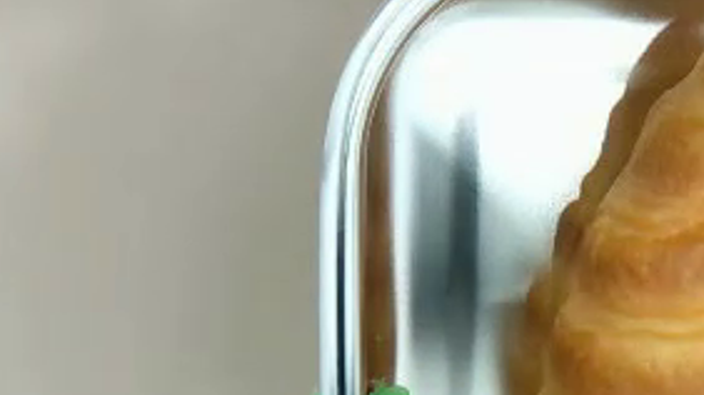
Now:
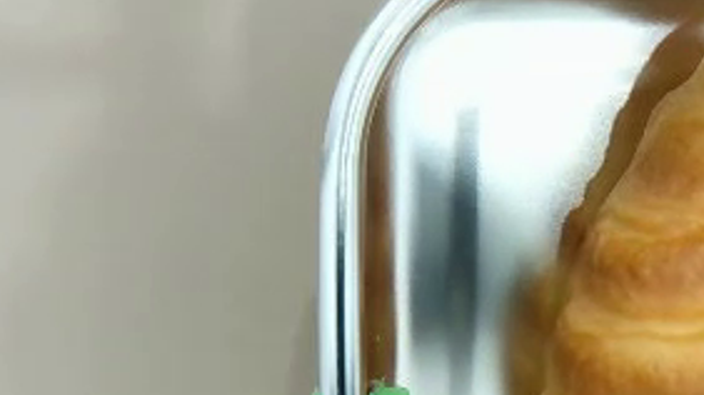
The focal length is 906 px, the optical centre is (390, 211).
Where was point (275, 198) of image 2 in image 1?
[100, 110]
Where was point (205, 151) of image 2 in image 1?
[44, 76]
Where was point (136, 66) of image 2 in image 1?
out of view
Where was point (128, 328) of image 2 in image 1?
out of view
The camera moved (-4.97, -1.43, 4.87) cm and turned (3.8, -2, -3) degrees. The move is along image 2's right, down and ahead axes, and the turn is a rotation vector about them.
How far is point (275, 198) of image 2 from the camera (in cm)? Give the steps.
Same point in image 1: (100, 110)
Lens distortion: too large to triangulate
Depth ≈ 22.1 cm
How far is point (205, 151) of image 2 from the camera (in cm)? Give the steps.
Same point in image 1: (44, 76)
Lens distortion: too large to triangulate
Depth ≈ 21.9 cm
